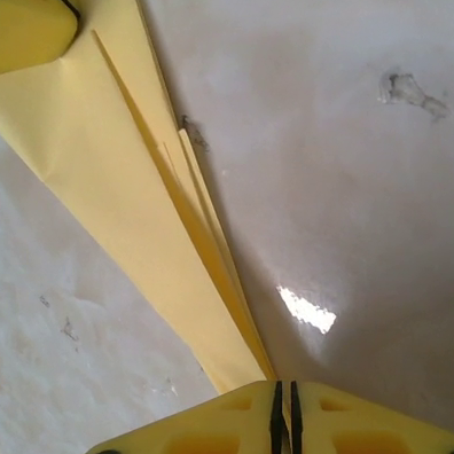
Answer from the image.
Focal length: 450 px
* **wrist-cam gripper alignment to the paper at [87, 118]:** Left by 2.2 inches and up by 1.8 inches
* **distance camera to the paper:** 4.9 inches
